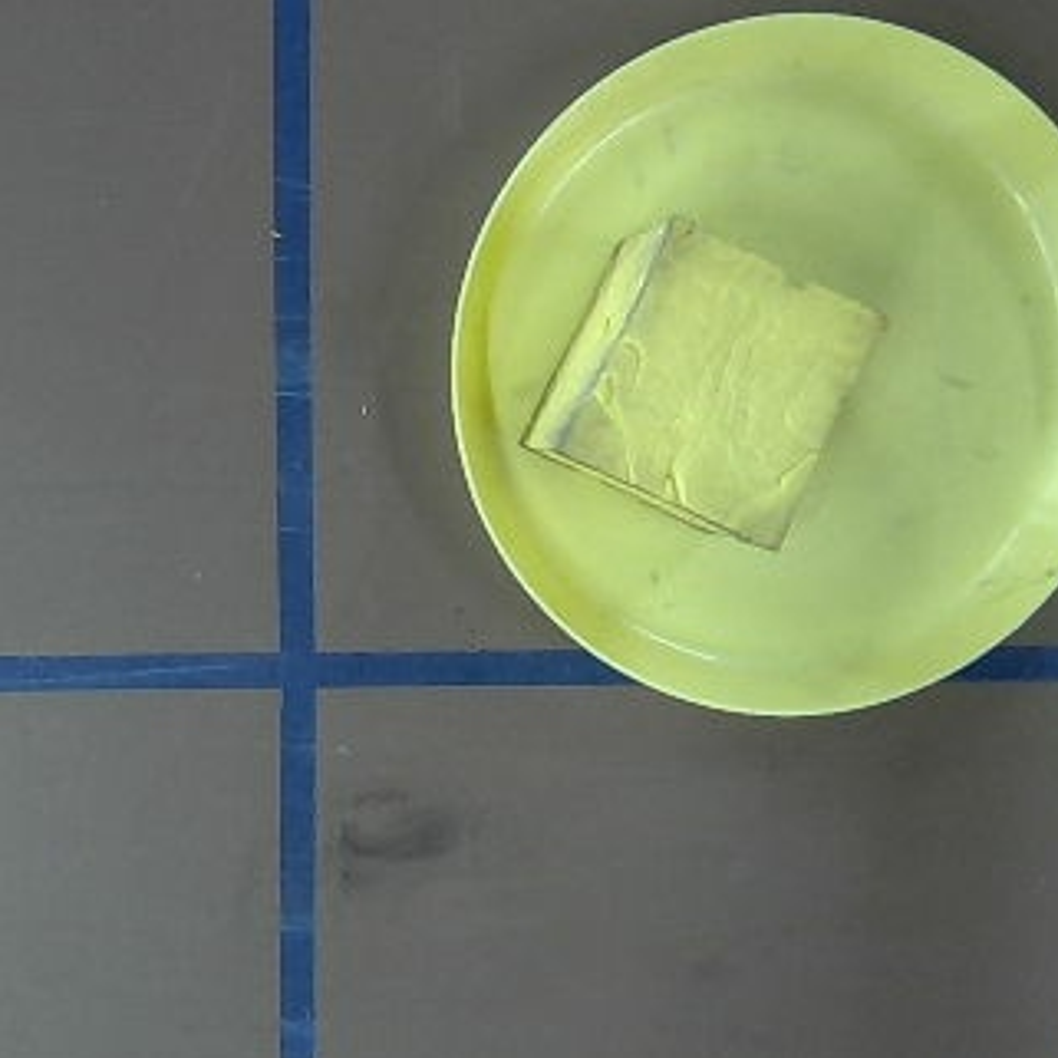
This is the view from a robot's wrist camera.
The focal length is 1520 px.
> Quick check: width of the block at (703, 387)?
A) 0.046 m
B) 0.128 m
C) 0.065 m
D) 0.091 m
C) 0.065 m
